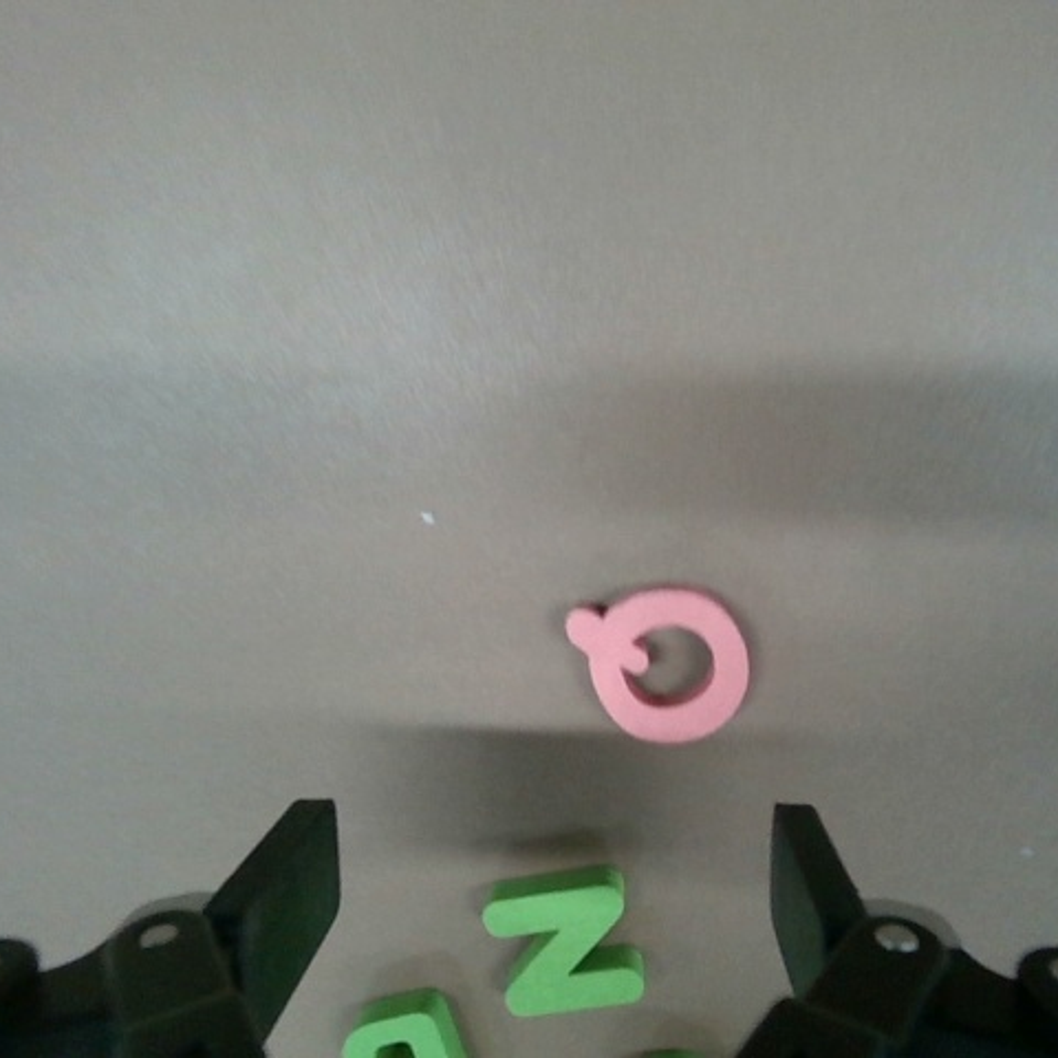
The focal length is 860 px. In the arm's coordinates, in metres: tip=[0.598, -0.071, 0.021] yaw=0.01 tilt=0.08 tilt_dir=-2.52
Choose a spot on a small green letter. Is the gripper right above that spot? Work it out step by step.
Small green letter: pixel (415, 1019)
Going straight down, the gripper lands at: (568, 800)
Gap right in the picture ~ -0.036 m
Gap up in the picture ~ -0.052 m
Picture right, in the arm's axes = (cos(yaw), sin(yaw)) = (cos(0.01), sin(0.01)) = (1.000, 0.010)
Picture up, in the arm's axes = (-sin(yaw), cos(yaw)) = (-0.010, 1.000)
Move = gap right * picture right + gap up * picture up = -0.036 * (1.000, 0.010) + (-0.052) * (-0.010, 1.000) = (-0.035, -0.052) m
Target = tip + move = (0.598, -0.071) + (-0.035, -0.052) = (0.563, -0.123) m
Length of the move = sqrt((-0.035)**2 + (-0.052)**2) = 0.063 m
Lined up (within 0.02 m)? 0.063 >= 0.02, so no
